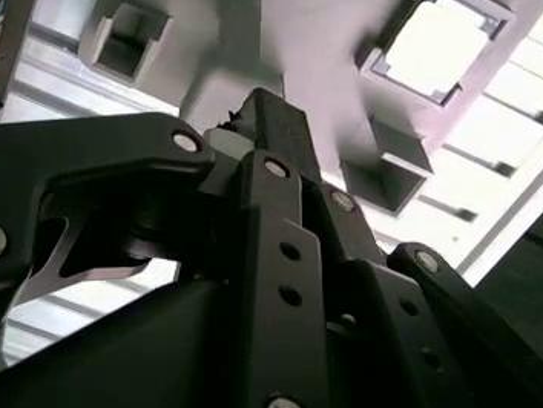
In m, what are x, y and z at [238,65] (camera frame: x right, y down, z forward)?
(-0.011, -0.047, 0.202)

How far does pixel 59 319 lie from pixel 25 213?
1.351ft

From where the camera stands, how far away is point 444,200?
408 millimetres

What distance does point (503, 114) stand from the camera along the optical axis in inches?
14.60

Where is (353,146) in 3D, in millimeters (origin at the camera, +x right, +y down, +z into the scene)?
(50, -36, 375)

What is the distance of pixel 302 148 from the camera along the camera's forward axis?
0.490 ft

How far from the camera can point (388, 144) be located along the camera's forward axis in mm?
343

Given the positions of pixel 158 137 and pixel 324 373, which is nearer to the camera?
pixel 324 373

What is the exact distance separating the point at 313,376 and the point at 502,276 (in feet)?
5.140

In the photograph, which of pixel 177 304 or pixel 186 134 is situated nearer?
pixel 177 304

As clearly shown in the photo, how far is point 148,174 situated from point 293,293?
3.5 cm

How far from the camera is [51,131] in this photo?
0.098m

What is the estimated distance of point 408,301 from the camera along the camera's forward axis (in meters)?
0.102

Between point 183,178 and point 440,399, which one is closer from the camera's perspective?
point 440,399

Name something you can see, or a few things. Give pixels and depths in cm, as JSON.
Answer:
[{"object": "cpu", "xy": [442, 48], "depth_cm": 32.2}]

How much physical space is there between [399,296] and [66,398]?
0.057 metres

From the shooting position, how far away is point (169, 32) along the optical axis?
0.327 metres

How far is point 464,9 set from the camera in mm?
312
